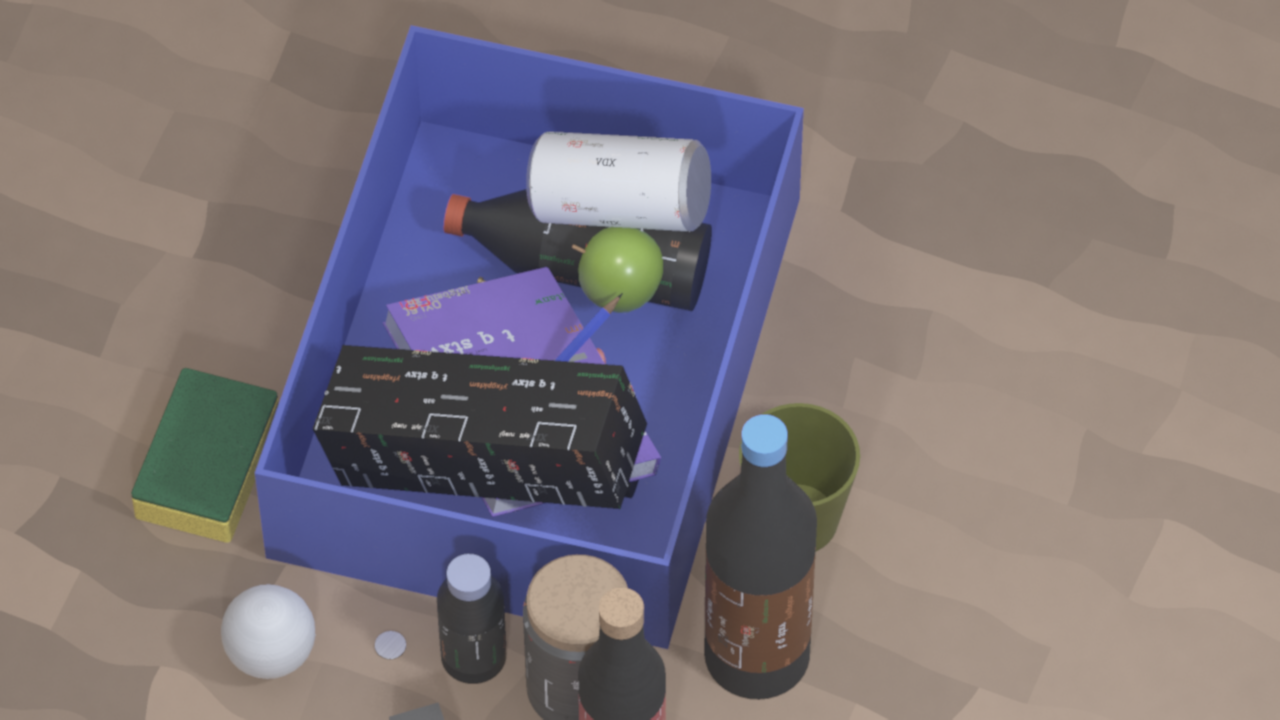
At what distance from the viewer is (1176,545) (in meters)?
3.759

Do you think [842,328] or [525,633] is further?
[842,328]

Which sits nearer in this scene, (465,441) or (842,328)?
(465,441)

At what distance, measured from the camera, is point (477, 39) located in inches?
151.64

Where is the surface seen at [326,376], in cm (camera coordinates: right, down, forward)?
(-23.0, 1.2, 380.7)

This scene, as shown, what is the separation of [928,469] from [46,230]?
690 millimetres

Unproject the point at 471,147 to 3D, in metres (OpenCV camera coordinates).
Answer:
(-0.128, -0.161, 3.942)

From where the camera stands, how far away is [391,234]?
3900 millimetres

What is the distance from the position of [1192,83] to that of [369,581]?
2.482 feet

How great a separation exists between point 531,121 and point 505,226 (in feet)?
0.378

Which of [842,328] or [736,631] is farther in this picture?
[842,328]

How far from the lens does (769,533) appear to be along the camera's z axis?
351.8 centimetres

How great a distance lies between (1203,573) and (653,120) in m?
0.533

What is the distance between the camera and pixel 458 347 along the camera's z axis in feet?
12.315

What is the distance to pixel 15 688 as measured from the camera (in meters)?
3.699

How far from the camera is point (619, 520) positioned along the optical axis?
376.7cm

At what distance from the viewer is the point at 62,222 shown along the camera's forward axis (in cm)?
391.0
